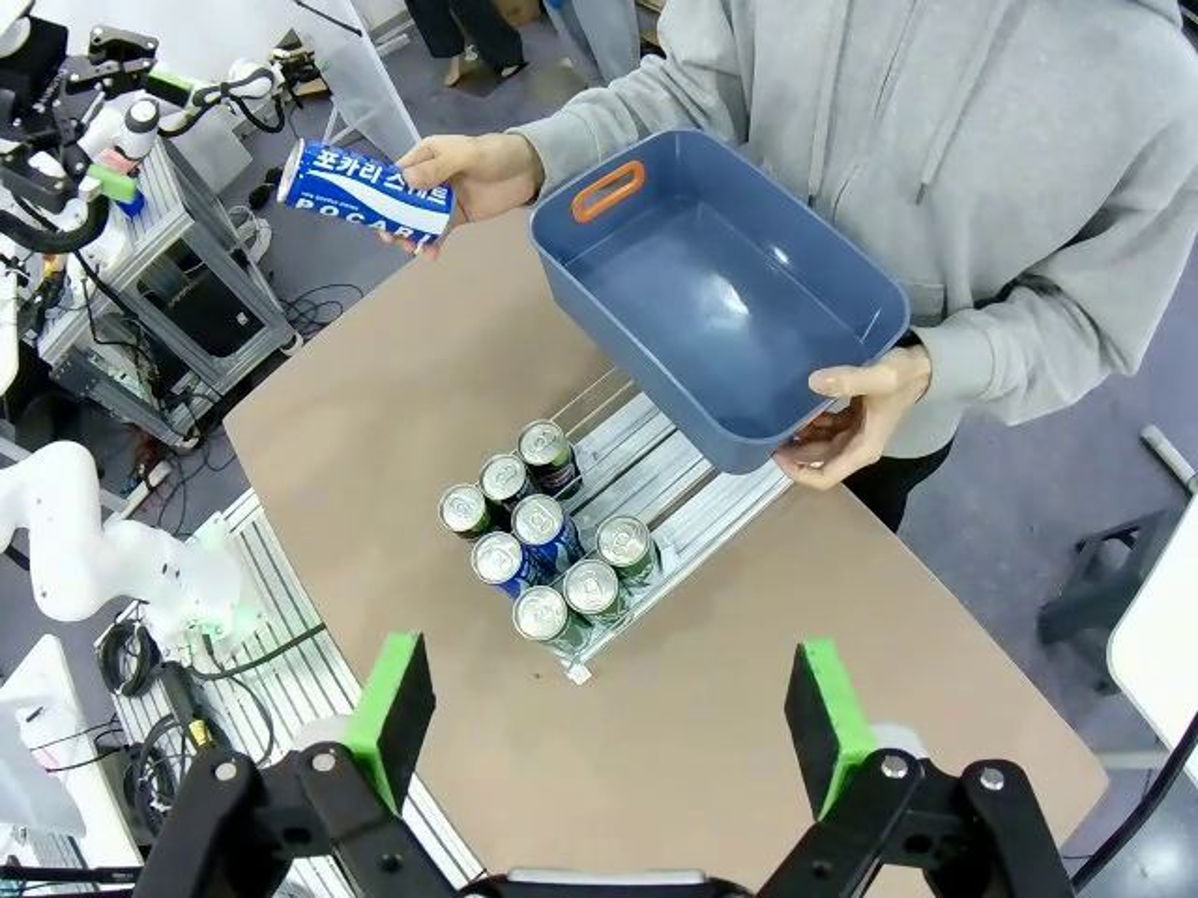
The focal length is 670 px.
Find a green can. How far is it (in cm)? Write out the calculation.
Position in the image: (626, 543)
Opposite edges: (611, 566), (648, 532)
Size in pixels = √((648 − 611)² + (566 − 532)²) = 50 px
Real size ≈ 4.7 cm
Distance = focal length × real size / size in pixels = 670 × 4.7 / 50 = 63.0 cm
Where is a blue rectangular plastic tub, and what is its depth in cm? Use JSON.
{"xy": [701, 275], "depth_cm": 61.2}
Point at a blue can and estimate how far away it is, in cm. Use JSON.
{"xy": [334, 182], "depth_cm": 44.4}
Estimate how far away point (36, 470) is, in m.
0.65
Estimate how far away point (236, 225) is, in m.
2.40
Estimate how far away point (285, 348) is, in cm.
206.3
